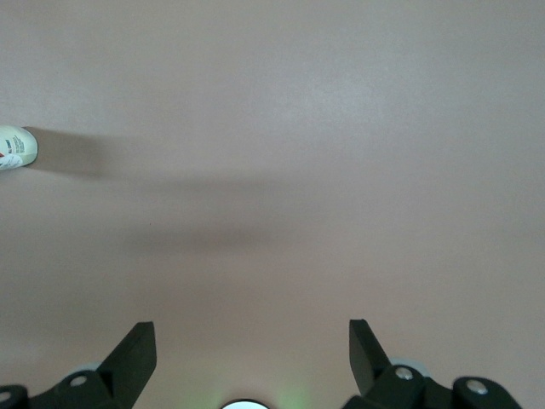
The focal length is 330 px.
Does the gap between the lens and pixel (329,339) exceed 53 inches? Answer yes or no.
No
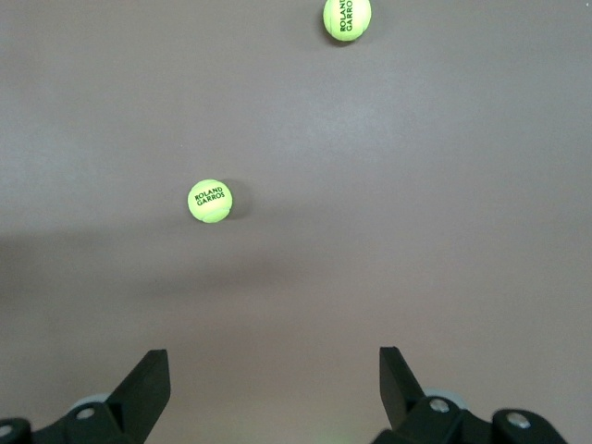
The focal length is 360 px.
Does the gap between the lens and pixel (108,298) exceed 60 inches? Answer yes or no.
No
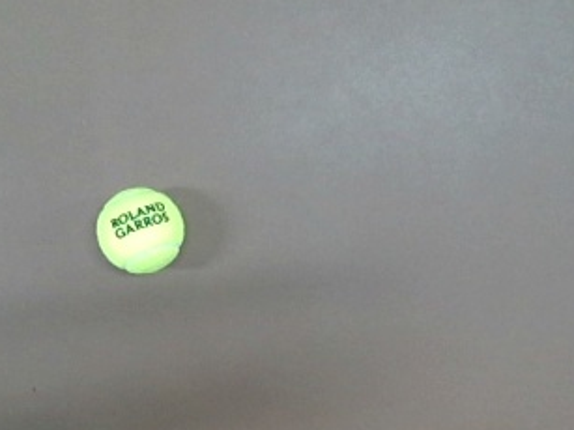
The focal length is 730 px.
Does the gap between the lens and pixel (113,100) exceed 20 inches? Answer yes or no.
Yes
